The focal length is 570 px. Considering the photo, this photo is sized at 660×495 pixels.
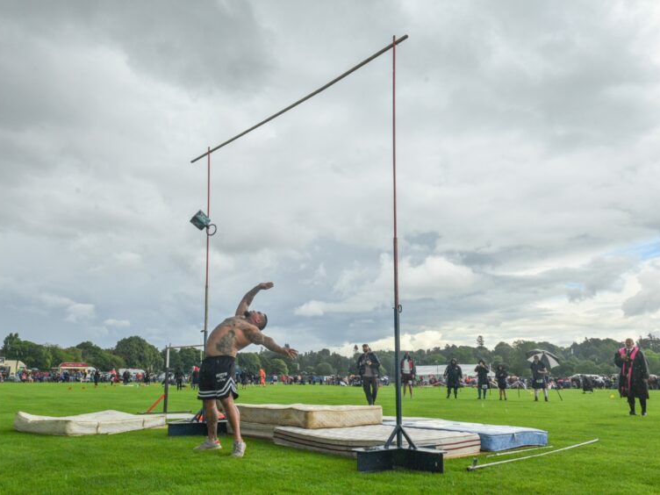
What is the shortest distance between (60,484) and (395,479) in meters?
3.37

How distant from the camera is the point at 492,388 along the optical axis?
56.4m

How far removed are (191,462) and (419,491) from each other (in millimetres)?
2895

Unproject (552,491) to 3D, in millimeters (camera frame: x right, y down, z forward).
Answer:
(2143, 2349, 5493)

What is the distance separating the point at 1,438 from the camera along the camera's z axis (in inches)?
364

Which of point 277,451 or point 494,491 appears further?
point 277,451

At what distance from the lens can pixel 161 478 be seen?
5828 millimetres

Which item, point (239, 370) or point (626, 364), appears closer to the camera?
point (626, 364)

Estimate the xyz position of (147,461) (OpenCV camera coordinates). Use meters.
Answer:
(-2.24, 2.61, 6.86)

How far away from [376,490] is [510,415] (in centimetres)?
1132

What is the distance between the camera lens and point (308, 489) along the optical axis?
17.7 ft

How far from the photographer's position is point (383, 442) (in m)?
7.22

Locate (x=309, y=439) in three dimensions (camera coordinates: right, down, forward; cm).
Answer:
(-29, 270, 796)

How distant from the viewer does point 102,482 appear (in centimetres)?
563

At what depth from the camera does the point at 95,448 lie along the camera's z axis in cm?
795

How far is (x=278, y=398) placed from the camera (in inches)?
1037

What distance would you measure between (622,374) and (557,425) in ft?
18.0

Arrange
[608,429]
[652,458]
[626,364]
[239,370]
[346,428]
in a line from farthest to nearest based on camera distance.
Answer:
[239,370]
[626,364]
[608,429]
[346,428]
[652,458]

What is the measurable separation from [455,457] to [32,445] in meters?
6.17

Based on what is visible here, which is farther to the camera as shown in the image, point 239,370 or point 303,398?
point 239,370

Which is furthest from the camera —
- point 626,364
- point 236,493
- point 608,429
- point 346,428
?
point 626,364

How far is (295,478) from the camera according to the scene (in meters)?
5.88

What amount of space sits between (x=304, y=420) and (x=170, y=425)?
2492 millimetres
